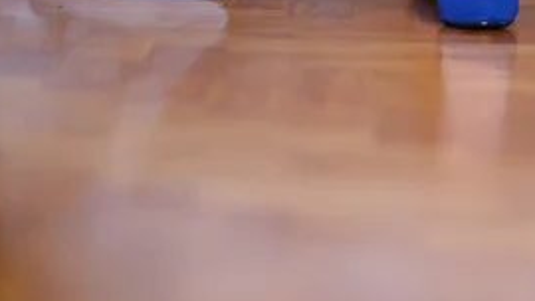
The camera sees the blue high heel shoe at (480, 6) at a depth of 1.9 m.
